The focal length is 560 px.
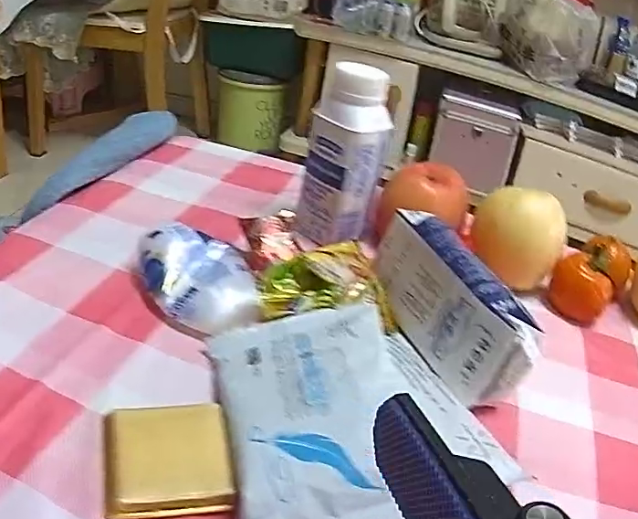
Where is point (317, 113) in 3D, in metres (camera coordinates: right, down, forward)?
(0.001, -0.105, 0.401)

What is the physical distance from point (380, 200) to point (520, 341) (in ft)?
0.650

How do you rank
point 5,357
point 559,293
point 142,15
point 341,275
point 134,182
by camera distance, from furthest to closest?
point 142,15 → point 134,182 → point 559,293 → point 341,275 → point 5,357

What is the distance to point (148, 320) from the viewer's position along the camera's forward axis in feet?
1.068

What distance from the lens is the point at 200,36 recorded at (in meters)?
1.566

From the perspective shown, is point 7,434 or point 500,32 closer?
point 7,434

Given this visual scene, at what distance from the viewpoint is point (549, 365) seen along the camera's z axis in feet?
1.187

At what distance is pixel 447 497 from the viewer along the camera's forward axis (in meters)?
0.086

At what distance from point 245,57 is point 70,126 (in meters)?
0.641

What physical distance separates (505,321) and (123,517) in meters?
0.212

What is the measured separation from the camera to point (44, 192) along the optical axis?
43.2cm

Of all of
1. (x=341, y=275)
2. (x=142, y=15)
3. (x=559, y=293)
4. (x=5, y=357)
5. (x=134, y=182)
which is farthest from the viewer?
(x=142, y=15)

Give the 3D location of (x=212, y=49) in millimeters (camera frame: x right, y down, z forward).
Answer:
(-297, -628, 1584)

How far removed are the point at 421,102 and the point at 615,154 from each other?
0.560 metres

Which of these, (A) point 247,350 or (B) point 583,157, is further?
(B) point 583,157

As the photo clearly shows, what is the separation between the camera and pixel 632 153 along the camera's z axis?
134.4cm

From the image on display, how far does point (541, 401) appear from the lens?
1.083 feet

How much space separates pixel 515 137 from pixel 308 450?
1.293 metres

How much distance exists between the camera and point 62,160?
149.7cm

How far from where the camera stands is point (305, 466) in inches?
8.57

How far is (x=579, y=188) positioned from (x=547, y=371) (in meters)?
1.182

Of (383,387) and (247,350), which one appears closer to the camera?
(383,387)

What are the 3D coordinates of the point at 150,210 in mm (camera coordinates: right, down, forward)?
(-135, -39, 436)
